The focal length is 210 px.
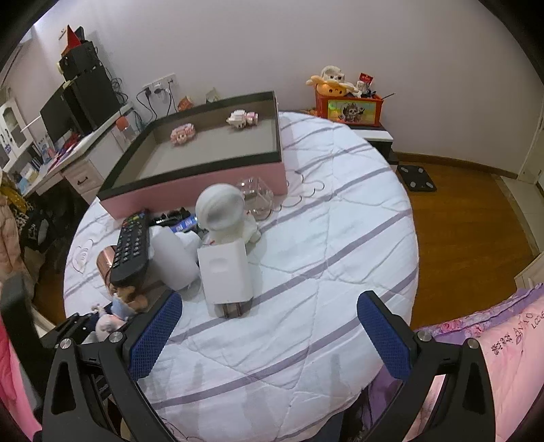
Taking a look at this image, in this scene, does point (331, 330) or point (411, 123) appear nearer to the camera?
point (331, 330)

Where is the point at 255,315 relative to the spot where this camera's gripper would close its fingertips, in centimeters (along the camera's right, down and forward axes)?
(-1.1, 3.3, 4.0)

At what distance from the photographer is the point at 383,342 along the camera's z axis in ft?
0.247

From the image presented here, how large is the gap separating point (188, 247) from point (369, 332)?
0.169m

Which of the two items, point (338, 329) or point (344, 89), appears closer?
point (338, 329)

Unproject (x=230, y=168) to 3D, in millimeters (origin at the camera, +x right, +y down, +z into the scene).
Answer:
(-40, -70, 216)

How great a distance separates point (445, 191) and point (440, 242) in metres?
0.489

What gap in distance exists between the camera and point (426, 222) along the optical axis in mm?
971

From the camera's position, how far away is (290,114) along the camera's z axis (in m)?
0.375

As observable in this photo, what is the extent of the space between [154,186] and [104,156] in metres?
1.014

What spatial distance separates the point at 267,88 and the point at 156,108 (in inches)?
27.72

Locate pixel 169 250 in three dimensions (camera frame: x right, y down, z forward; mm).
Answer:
(-88, 15, 173)

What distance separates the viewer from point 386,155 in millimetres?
894

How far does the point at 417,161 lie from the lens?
1.250 m

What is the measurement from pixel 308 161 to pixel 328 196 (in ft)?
0.235

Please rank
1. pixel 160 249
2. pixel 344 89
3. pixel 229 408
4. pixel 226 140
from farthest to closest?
1. pixel 344 89
2. pixel 226 140
3. pixel 160 249
4. pixel 229 408

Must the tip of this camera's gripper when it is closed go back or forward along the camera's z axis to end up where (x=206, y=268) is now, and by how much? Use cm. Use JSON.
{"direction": "forward", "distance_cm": 4.1}

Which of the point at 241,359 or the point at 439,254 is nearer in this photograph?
the point at 241,359

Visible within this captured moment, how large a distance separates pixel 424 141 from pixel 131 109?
205.7 cm

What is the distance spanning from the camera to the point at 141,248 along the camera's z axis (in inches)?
6.93

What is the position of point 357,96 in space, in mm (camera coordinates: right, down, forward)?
(452, -695, 825)

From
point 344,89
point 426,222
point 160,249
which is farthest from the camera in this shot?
point 426,222

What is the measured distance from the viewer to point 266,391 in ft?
0.423

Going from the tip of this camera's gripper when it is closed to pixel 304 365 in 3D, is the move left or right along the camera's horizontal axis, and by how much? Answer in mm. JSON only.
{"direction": "right", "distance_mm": 28}

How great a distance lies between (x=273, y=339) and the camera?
154mm

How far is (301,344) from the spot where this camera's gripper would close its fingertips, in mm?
61

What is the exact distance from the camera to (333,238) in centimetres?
20.0
